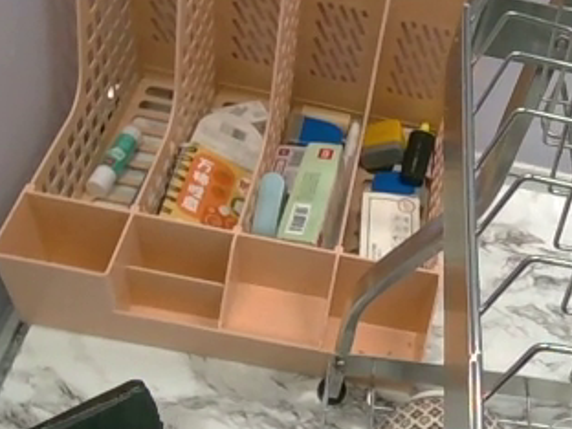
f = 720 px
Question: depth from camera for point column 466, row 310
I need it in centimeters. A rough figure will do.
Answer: 20 centimeters.

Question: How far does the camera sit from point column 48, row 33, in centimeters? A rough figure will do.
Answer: 65 centimeters.

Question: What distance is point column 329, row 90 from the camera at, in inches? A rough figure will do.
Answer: 30 inches.

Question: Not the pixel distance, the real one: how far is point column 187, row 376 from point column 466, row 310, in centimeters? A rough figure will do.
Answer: 42 centimeters.

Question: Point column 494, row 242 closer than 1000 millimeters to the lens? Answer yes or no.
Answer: Yes.

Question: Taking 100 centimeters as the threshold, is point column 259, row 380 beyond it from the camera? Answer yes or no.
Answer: No.

